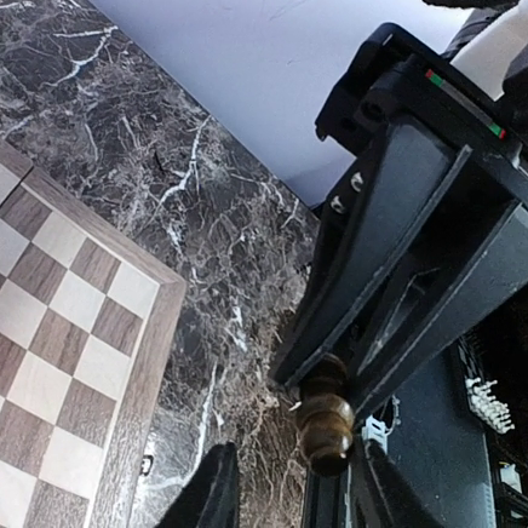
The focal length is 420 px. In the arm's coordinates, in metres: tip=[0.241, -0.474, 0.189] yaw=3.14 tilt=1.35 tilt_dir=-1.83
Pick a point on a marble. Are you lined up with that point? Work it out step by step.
Marble: at (3, 34)
Spot straight below the gripper: (295, 459)
Offset right in the image: about -0.217 m
Offset up in the image: about 0.322 m
Image right, in the arm's axes = (cos(yaw), sin(yaw)) = (cos(3.14), sin(3.14)) = (-1.000, 0.002)
Image up, in the arm's axes = (-sin(yaw), cos(yaw)) = (-0.002, -1.000)
Move = offset right * image right + offset up * image up = -0.217 * (-1.000, 0.002) + 0.322 * (-0.002, -1.000) = (0.216, -0.322) m
Goal = tip + move = (0.241, -0.474) + (0.216, -0.322) = (0.457, -0.796) m
Distance to move = sqrt(0.216^2 + (-0.322)^2) = 0.388 m
Lined up (within 0.02 m)? 0.388 >= 0.02, so no
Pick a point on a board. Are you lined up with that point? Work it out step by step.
Board: at (57, 319)
Spot straight below the gripper: (295, 459)
Offset right in the image: about -0.038 m
Offset up in the image: about 0.094 m
Image right, in the arm's axes = (cos(yaw), sin(yaw)) = (cos(3.14), sin(3.14)) = (-1.000, 0.002)
Image up, in the arm's axes = (-sin(yaw), cos(yaw)) = (-0.002, -1.000)
Move = offset right * image right + offset up * image up = -0.038 * (-1.000, 0.002) + 0.094 * (-0.002, -1.000) = (0.038, -0.094) m
Goal = tip + move = (0.241, -0.474) + (0.038, -0.094) = (0.279, -0.568) m
Distance to move = sqrt(0.038^2 + (-0.094)^2) = 0.101 m
Lined up (within 0.02 m)? 0.101 >= 0.02, so no
